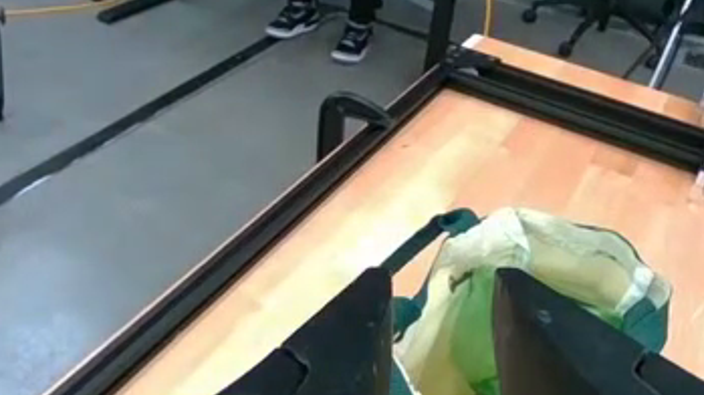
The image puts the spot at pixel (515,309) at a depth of 0.1 metres.
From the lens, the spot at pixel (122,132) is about 2.2 metres away.
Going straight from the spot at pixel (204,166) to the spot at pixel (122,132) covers 0.4 metres.
